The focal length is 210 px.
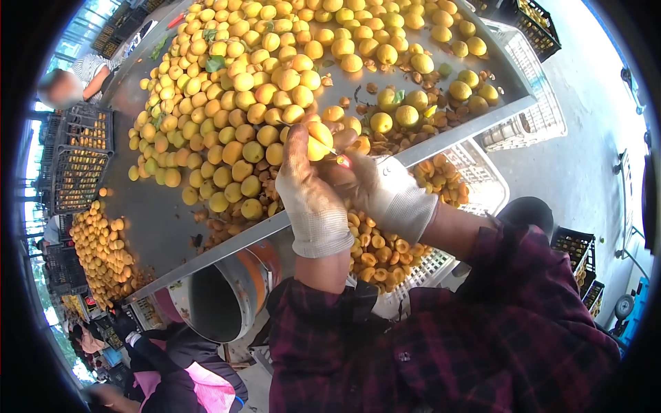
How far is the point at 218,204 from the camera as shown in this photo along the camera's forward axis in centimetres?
37.1

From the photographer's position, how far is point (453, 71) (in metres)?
0.336

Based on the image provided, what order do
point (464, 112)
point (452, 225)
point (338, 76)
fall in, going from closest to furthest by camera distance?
point (452, 225) → point (464, 112) → point (338, 76)

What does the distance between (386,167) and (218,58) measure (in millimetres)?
454

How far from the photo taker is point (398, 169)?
240 mm

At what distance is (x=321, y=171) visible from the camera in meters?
0.249

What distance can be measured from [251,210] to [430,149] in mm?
319

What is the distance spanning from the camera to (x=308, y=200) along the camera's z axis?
201 millimetres

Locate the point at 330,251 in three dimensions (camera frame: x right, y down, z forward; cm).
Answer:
(-0.7, 4.8, 20.7)

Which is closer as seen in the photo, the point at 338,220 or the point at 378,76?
the point at 338,220

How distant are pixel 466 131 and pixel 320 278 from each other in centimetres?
32.3

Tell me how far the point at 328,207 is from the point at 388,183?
7.1 cm

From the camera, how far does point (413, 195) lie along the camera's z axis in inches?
9.18

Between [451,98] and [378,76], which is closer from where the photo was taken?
[451,98]

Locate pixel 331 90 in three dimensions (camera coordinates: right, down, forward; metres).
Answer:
(-0.012, -0.226, 0.379)

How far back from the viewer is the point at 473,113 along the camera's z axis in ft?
1.042

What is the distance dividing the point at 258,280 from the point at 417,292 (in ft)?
1.453

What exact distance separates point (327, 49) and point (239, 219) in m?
0.406

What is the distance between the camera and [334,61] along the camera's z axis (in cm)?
37.5

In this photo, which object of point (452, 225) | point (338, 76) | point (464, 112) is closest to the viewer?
point (452, 225)

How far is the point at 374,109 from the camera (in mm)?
353

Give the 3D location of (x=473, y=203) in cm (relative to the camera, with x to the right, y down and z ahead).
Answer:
(46.5, 0.2, 61.7)

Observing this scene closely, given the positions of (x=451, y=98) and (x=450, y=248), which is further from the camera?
(x=451, y=98)
